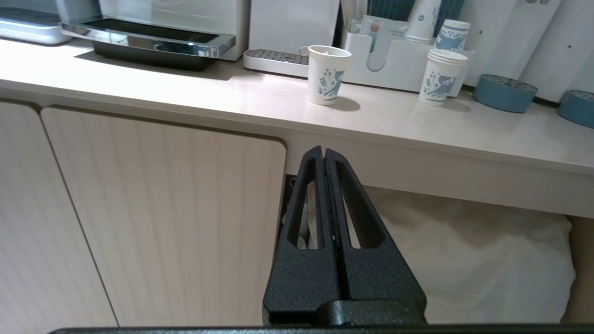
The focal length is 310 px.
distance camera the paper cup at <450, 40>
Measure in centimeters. 63.7cm.
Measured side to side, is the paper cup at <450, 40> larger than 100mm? No.
